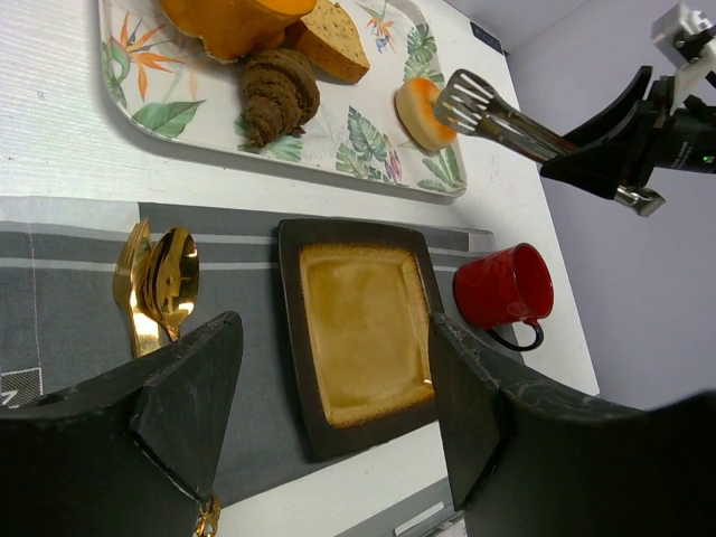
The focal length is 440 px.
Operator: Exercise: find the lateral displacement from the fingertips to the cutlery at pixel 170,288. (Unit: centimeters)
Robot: 11.4 centimeters left.
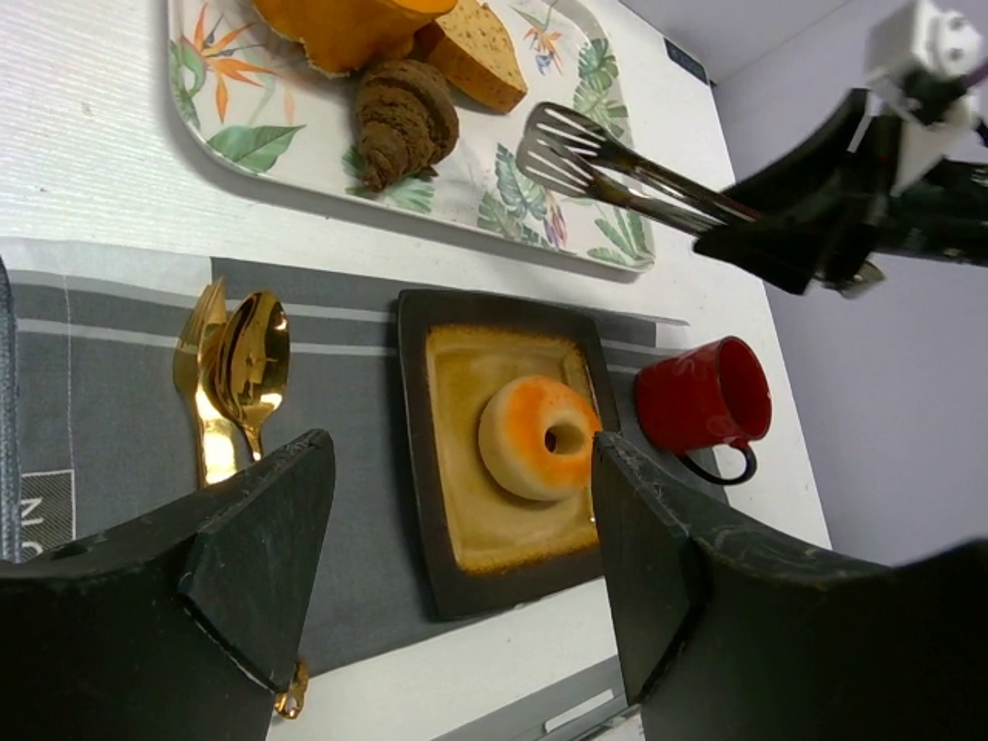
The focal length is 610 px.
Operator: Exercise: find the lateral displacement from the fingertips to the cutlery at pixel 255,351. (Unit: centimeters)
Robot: 10.6 centimeters left.
